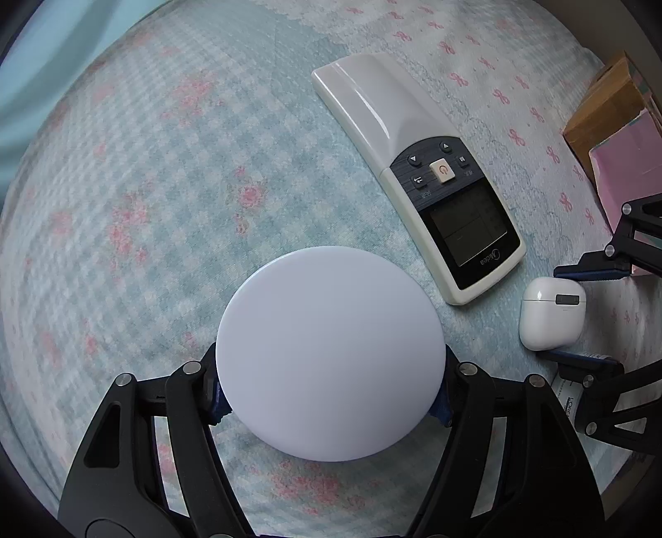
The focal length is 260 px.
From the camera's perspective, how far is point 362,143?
12.0cm

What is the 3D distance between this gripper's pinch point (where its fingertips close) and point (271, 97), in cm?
13.9

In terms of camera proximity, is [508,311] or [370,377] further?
[508,311]

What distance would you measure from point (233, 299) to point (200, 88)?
0.549 ft

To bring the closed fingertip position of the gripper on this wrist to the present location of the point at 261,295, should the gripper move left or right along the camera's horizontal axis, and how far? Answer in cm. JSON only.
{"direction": "left", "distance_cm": 1.9}

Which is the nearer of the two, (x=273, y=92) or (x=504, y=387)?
(x=504, y=387)

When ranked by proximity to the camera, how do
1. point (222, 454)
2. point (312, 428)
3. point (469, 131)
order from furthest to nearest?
point (469, 131) → point (222, 454) → point (312, 428)

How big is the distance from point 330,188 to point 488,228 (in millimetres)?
83

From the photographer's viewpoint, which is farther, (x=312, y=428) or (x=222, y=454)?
(x=222, y=454)

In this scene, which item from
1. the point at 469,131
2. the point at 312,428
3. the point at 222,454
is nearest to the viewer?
the point at 312,428

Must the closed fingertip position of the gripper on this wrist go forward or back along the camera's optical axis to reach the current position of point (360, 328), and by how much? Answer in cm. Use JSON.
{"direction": "back", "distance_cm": 6.3}

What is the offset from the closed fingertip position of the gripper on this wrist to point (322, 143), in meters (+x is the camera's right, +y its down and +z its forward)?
(-0.004, -0.095, 0.001)

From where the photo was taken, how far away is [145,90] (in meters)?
0.145

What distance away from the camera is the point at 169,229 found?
0.410 ft

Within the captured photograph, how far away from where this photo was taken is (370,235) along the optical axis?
0.124 meters

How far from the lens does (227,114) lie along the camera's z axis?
0.136m

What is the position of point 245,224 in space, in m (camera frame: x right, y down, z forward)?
(-0.043, -0.015, 0.125)

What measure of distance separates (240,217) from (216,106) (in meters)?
0.086

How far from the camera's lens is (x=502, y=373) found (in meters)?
0.110

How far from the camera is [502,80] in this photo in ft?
0.458

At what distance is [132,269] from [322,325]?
0.131 metres

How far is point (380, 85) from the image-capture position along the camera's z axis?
11.9 cm

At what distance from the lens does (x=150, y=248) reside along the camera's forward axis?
0.123 m

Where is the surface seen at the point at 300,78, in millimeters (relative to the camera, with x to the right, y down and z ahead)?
(-20, -117, 140)

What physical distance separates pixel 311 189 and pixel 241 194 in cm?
3.8

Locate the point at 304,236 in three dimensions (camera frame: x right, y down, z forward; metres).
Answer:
(-0.013, -0.008, 0.124)

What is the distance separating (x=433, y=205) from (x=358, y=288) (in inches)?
2.60
